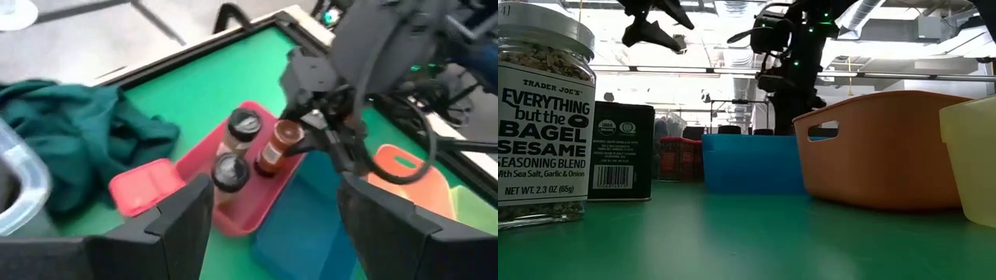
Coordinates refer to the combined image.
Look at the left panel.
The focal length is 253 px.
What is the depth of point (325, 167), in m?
0.41
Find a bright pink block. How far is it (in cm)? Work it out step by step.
Pixel: (143, 185)
Opposite edges: (116, 200), (175, 169)
Span in the image = √((175 - 116)² + (200 - 169)²) = 67 px
Physical span ≈ 6.9 cm
Depth = focal length × physical span / span in the image = 253 × 6.9 / 67 = 26.1 cm
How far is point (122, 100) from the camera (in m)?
0.38
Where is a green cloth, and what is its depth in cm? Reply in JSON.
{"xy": [70, 132], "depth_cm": 29.9}
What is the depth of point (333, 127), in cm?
29.4
